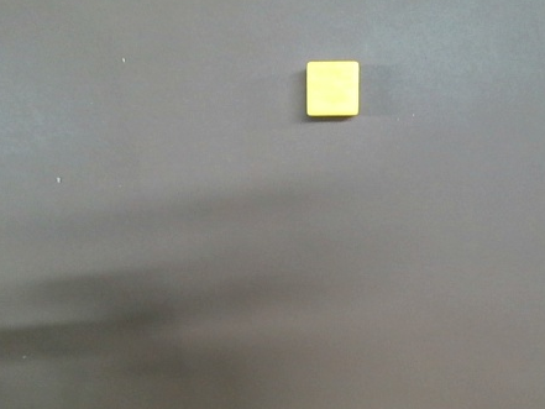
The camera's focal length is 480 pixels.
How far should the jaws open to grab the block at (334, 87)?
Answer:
Approximately 5.1 centimeters.
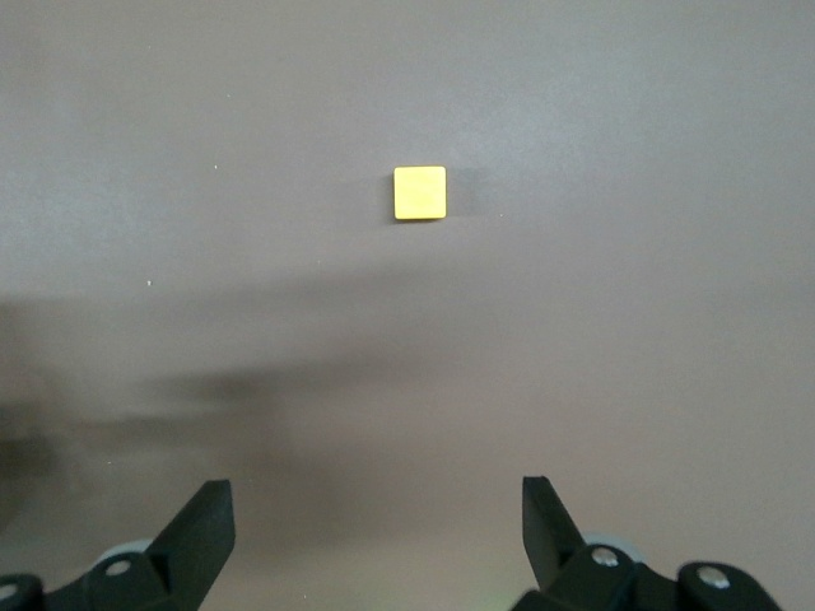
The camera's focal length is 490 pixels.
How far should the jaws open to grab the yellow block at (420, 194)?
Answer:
Approximately 5.4 centimeters.
